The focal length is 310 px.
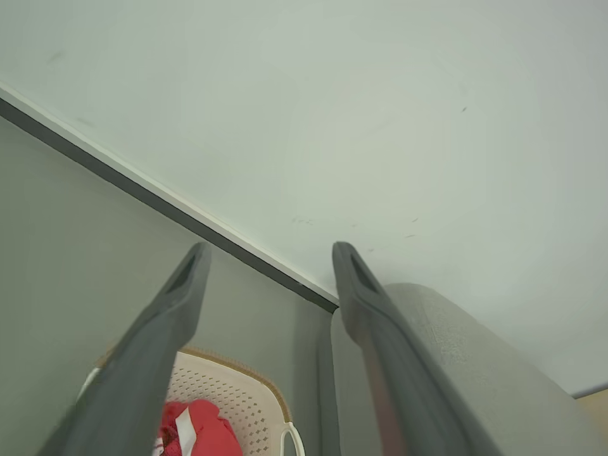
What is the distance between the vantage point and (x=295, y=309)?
2.767 feet

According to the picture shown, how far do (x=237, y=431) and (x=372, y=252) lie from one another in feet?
1.658

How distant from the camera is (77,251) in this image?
507 millimetres

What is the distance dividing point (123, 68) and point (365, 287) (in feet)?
2.028

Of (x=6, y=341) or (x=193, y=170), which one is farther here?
(x=193, y=170)

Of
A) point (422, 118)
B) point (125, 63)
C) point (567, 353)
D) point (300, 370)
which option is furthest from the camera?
point (567, 353)

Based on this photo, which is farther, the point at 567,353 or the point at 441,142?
the point at 567,353

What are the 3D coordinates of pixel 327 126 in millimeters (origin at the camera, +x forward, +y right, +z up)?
(600, 44, 194)

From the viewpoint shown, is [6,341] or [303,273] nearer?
[6,341]

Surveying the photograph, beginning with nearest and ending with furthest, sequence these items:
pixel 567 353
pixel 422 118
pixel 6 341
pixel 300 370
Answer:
pixel 6 341, pixel 422 118, pixel 300 370, pixel 567 353

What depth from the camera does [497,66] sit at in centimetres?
55.4

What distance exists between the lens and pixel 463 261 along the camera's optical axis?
0.828 meters

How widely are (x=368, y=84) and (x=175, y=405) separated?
62.1 centimetres

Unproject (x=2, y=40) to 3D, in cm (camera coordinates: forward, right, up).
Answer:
(46.6, -52.7, 33.3)

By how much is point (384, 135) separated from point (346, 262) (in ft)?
1.861

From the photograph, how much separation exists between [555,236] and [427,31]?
596mm

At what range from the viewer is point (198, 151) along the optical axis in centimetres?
61.5

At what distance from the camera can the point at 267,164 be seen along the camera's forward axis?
64.1cm

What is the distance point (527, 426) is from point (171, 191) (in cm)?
81.3

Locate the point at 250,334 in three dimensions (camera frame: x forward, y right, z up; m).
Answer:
(0.689, -0.122, -0.246)

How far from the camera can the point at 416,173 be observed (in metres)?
0.671

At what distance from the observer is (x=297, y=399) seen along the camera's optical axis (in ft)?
2.197

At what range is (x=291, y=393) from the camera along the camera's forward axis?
0.667 meters
